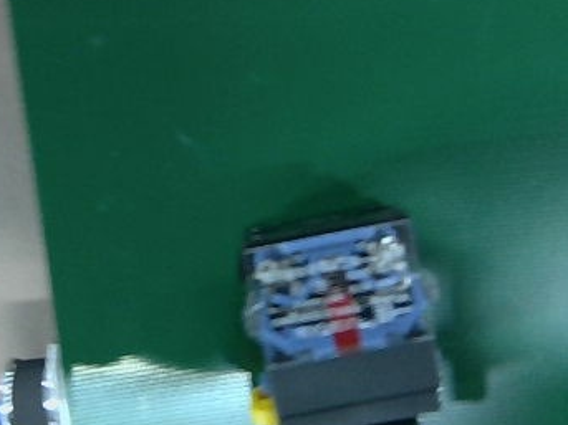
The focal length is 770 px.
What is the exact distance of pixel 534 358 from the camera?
17.5cm

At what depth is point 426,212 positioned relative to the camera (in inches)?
6.70

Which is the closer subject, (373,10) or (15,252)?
(373,10)

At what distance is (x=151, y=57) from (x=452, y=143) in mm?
68

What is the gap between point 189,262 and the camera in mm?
171

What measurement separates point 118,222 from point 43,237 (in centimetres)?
1.7

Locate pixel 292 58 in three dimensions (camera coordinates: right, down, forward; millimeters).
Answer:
(2, -33, 165)

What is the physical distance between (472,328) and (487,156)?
3.8 cm

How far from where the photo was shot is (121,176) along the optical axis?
16.7 cm

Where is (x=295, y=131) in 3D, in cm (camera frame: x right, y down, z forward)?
(0.2, -1.8, 16.7)

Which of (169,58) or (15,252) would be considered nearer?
(169,58)

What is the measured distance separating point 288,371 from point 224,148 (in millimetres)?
50

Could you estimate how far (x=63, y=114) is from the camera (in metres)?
0.165

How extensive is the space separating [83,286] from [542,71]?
11.0 centimetres

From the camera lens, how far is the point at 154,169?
0.550ft

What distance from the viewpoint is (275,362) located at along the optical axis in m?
0.152

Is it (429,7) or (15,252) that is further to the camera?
(15,252)

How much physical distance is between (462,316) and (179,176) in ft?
0.228

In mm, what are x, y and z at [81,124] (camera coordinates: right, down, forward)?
(-44, -19, 165)

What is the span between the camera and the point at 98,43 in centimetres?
16.3

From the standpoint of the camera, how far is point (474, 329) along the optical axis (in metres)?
0.174
